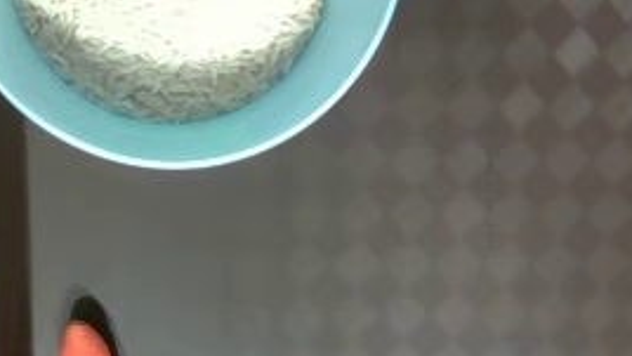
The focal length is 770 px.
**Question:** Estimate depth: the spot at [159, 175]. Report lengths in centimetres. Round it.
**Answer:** 25 cm.

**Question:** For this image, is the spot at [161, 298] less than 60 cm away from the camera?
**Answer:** Yes.

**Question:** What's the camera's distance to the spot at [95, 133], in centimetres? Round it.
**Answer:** 21 cm.

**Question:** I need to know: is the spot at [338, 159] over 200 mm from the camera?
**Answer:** Yes.

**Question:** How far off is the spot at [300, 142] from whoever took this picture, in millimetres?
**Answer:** 255 mm.

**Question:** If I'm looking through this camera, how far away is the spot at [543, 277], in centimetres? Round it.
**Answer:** 28 cm.

